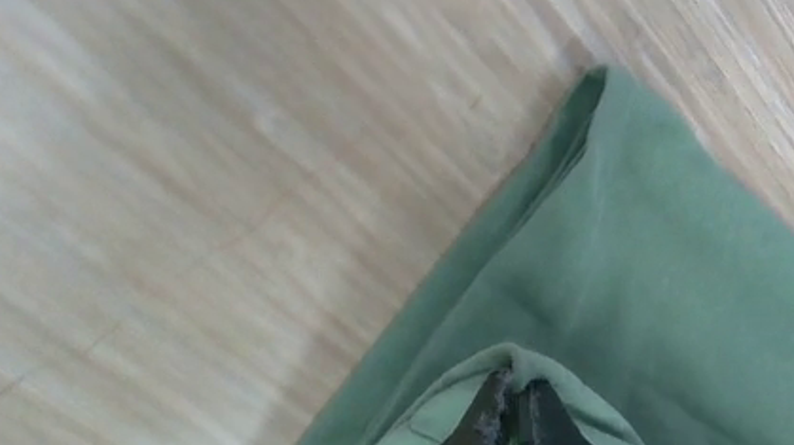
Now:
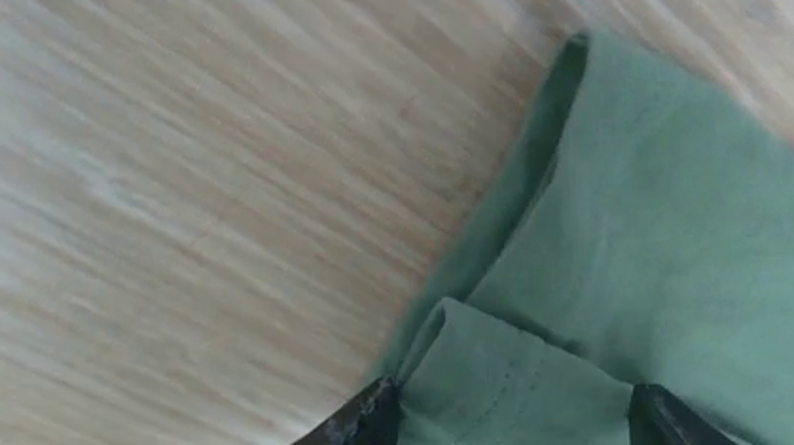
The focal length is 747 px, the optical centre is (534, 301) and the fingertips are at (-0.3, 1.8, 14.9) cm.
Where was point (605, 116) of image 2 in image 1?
[609, 130]
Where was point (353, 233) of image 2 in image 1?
[424, 184]
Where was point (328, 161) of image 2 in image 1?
[418, 131]
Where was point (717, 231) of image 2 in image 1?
[672, 221]
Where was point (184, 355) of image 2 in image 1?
[291, 256]
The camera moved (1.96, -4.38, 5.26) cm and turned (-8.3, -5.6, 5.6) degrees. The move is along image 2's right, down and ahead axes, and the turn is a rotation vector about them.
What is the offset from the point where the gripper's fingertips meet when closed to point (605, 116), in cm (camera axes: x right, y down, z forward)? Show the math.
In image 1: (609, 130)
Lens distortion: small
With the camera's turn undone = (609, 130) rotated by (8.3, 5.6, -5.6) degrees = (665, -3)
Parallax in y = -3 - 116 = -119 px
Pixels from centre = -3 - 301 = -304 px
Depth = (focal length * move down - pixels from centre * move ahead) / parallax = (747 * (-4.38) - (-304) * 5.26) / (-119) = (-3271.86 - (-1599.04)) / (-119) = -1672.82 / (-119) = 14.1 cm
Right of the camera = (x - centre x) * depth / focal length = (605 - 534) * 14.1 / 747 = 1.3 cm
Down from the camera = (y - centre y) * depth / focal length = (116 - 301) * 14.1 / 747 = -3.5 cm
From the fingertips = (right, down, depth) - fingertips = (1.3, -3.5, 14.1) - (-0.3, 1.8, 14.9) = (1.6, -5.3, -0.8) cm
Is that point where the fingertips would close? no
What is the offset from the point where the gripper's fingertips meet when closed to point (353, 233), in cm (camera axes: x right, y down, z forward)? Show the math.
In image 1: (424, 184)
Lens distortion: small
With the camera's turn undone = (424, 184) rotated by (8.3, 5.6, -5.6) degrees = (479, 80)
Parallax in y = 80 - 233 = -153 px
Pixels from centre = 80 - 301 = -221 px
Depth = (focal length * move down - pixels from centre * move ahead) / parallax = (747 * (-4.38) - (-221) * 5.26) / (-153) = (-3271.86 - (-1162.46)) / (-153) = -2109.4 / (-153) = 13.8 cm
Right of the camera = (x - centre x) * depth / focal length = (353 - 534) * 13.8 / 747 = -3.3 cm
Down from the camera = (y - centre y) * depth / focal length = (233 - 301) * 13.8 / 747 = -1.3 cm
From the fingertips = (right, down, depth) - fingertips = (-3.3, -1.3, 13.8) - (-0.3, 1.8, 14.9) = (-3.0, -3.1, -1.1) cm
Is that point where the fingertips would close? no
